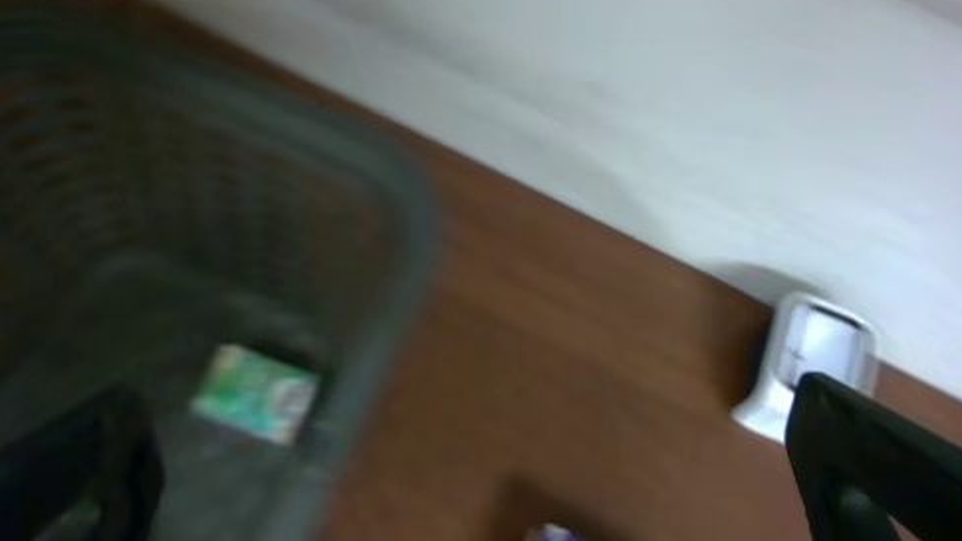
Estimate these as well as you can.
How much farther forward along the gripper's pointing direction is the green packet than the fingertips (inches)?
11.5 in or so.

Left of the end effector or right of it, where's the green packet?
I'm going with left.

